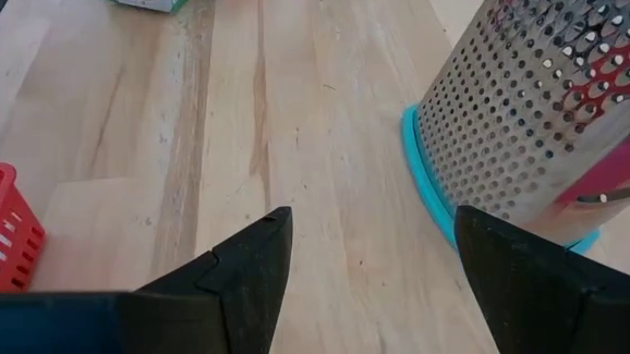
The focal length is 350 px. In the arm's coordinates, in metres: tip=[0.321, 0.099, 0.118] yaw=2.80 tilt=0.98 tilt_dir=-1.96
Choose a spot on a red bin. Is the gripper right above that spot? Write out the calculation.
Red bin: at (15, 230)
Where the gripper would land: (342, 310)
Offset right in the picture: about -0.172 m
Offset up in the picture: about 0.026 m
Picture right, in the arm's axes = (cos(yaw), sin(yaw)) = (cos(2.80), sin(2.80)) = (-0.942, 0.335)
Picture up, in the arm's axes = (-sin(yaw), cos(yaw)) = (-0.335, -0.942)
Move = offset right * picture right + offset up * picture up = -0.172 * (-0.942, 0.335) + 0.026 * (-0.335, -0.942) = (0.153, -0.082) m
Target = tip + move = (0.321, 0.099) + (0.153, -0.082) = (0.474, 0.017) m
Distance to move = sqrt(0.153^2 + (-0.082)^2) = 0.174 m
Lined up (within 0.02 m)? 0.174 >= 0.02, so no
